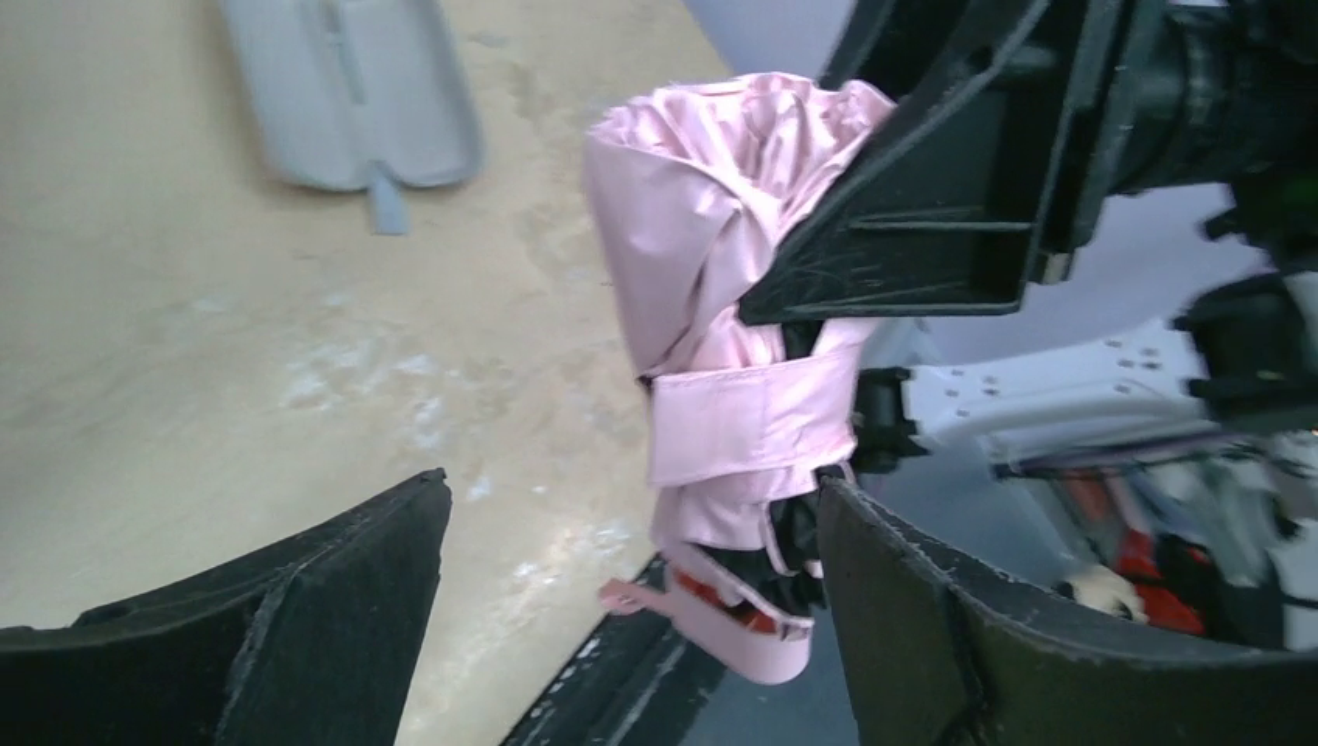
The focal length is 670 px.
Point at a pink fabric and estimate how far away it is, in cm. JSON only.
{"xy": [715, 159], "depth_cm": 14.3}
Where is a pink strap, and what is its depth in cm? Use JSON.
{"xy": [743, 420], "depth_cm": 16.7}
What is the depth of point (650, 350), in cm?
16.5
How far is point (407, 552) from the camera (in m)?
0.12
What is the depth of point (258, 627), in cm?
7.7
